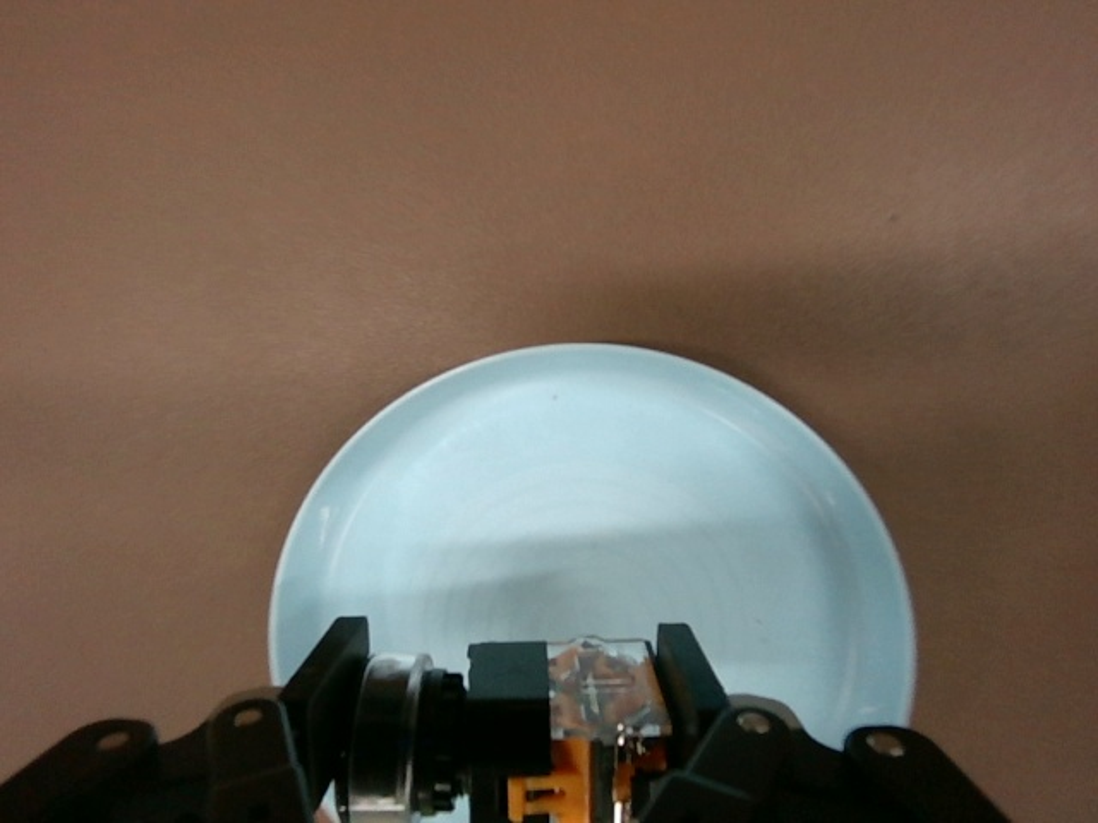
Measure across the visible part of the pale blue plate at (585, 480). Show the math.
Actual size: about 16.7 cm
Edge pixels: (307, 497), (897, 564)
Size in the image = sqrt((897 - 307)^2 + (564 - 497)^2) = 594 px
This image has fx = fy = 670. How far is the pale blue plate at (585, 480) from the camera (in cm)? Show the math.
Distance from the camera = focal length * actual size / size in the image = 670 * 16.7 / 594 = 18.8 cm
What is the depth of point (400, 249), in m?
0.198
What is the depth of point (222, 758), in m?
0.099
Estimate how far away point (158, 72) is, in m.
0.194
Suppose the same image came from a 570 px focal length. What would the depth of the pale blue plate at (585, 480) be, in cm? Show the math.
Distance from the camera = focal length * actual size / size in the image = 570 * 16.7 / 594 = 16.0 cm
